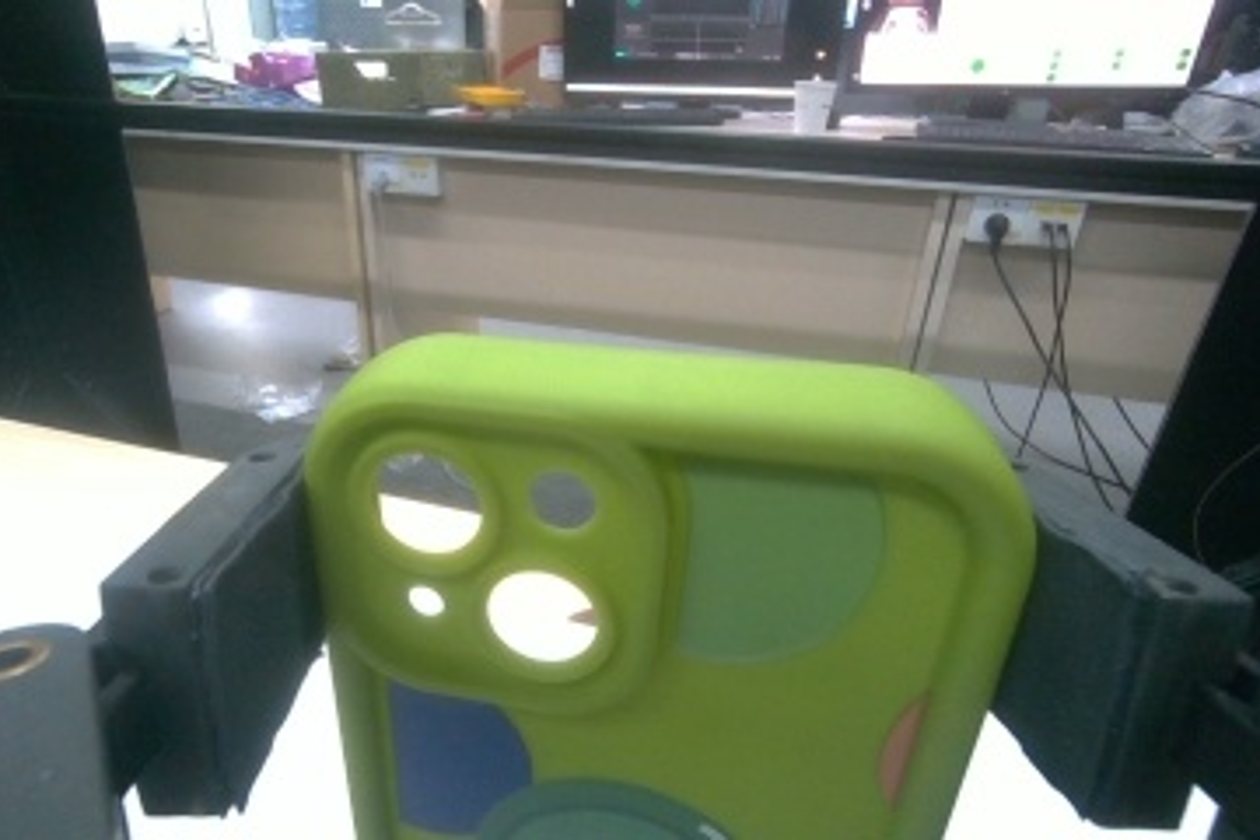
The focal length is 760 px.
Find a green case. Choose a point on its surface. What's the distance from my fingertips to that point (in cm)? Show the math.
Where the fingertips would meet: pixel (612, 479), depth ~ 11.2 cm
Green case: pixel (673, 652), depth ~ 8.6 cm
Forward = object depth - fingertip depth = 8.6 - 11.2 = -2.6 cm
Right of the fingertips ~ 0.5 cm
Down from the fingertips ~ 1.8 cm
Total distance = sqrt(forward**2 + right**2 + down**2) = sqrt((-2.6)**2 + 0.5**2 + 1.8**2) = 3.2 cm
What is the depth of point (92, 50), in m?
1.186
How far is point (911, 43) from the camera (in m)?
1.607
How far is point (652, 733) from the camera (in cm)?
8.9
